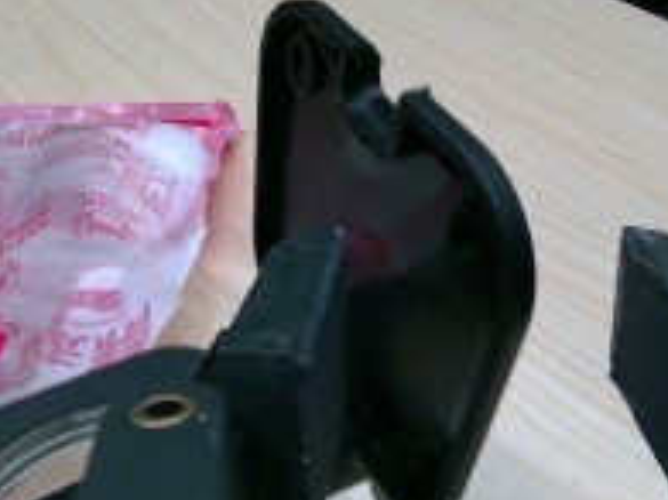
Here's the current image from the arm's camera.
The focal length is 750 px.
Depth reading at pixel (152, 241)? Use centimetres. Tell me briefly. Approximately 26.0 cm.
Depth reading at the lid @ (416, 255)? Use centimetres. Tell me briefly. Approximately 10.4 cm.
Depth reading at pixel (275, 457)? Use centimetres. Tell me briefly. Approximately 7.3 cm.
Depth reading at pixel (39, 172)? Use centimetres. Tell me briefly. Approximately 28.1 cm.
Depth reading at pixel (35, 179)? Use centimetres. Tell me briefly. Approximately 27.7 cm.
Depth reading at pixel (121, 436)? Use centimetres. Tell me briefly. Approximately 6.6 cm.
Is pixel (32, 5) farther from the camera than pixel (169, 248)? yes
